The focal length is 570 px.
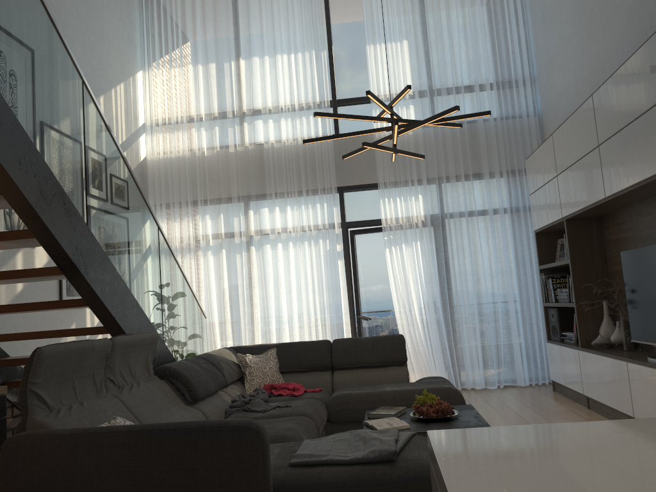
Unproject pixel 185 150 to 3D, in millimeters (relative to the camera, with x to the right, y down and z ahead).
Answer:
(-1731, -1163, 6899)

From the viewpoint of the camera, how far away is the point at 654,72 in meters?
3.30

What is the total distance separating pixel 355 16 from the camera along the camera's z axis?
7.21m

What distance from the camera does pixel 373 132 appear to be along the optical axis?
363cm

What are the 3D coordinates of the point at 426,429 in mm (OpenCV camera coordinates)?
(547, 1014, 3139)

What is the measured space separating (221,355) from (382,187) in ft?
9.73

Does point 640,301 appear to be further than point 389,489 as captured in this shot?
Yes

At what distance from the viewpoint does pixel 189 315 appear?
15.8 ft

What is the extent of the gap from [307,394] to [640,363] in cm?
233

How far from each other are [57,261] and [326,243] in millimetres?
3974

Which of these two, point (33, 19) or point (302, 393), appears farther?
point (302, 393)

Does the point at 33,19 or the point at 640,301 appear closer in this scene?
the point at 33,19

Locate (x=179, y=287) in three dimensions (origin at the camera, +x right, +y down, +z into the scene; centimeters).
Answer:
(-121, 33, 460)

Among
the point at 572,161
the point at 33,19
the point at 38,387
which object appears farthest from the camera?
the point at 572,161

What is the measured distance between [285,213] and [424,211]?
163cm

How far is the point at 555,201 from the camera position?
5304 millimetres

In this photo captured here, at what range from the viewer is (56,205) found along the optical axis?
2.85m

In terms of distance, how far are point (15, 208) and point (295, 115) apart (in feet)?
15.3

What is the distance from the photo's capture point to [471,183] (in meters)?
6.57

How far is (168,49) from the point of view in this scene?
23.5 feet

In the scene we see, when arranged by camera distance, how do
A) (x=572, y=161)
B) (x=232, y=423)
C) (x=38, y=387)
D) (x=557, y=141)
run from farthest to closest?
1. (x=557, y=141)
2. (x=572, y=161)
3. (x=38, y=387)
4. (x=232, y=423)

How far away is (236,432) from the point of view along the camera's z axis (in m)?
2.13

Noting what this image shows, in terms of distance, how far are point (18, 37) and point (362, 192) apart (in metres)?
4.68
